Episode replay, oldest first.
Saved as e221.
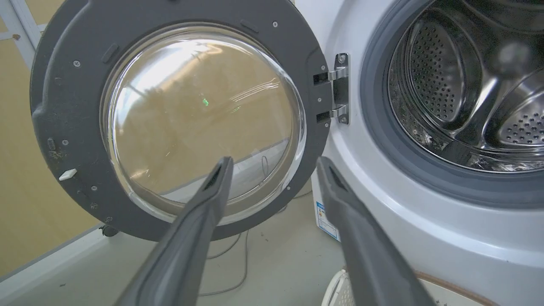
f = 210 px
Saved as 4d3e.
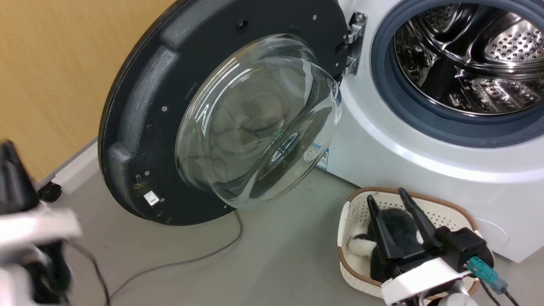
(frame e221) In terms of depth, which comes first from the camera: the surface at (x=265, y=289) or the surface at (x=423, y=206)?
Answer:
surface at (x=423, y=206)
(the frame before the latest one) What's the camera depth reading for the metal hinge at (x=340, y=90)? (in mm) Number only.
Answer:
409
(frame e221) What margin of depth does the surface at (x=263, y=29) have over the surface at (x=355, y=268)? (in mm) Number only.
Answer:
239
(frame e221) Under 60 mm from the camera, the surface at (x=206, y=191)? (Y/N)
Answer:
N
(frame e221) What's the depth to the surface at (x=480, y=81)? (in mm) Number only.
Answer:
506
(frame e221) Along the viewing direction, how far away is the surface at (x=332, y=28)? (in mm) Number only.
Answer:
364
